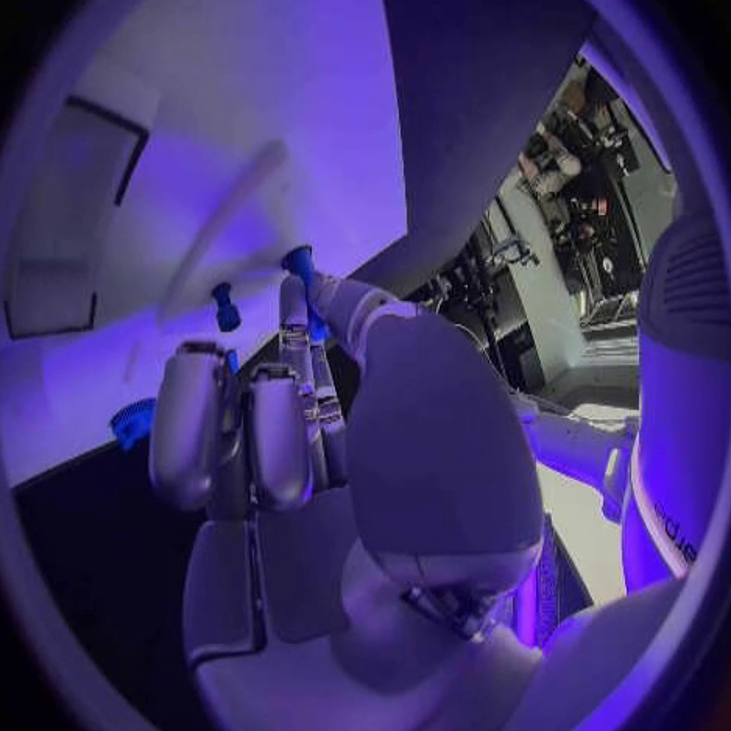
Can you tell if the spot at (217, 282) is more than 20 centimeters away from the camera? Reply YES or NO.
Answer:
NO
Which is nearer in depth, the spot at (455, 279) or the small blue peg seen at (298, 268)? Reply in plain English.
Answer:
Comparing the spot at (455, 279) and the small blue peg seen at (298, 268), the smaller distance from the camera belongs to the small blue peg seen at (298, 268).
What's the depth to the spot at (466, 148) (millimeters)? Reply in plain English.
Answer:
The spot at (466, 148) has a depth from the camera of 119 millimeters.
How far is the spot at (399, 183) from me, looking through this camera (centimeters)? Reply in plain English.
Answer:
From the viewpoint of this photo, the spot at (399, 183) is 12.5 centimeters away.
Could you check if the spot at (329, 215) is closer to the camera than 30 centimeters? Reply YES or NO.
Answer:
YES
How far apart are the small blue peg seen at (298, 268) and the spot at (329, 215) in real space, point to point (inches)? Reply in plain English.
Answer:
The direct distance between the small blue peg seen at (298, 268) and the spot at (329, 215) works out to 1.3 inches.
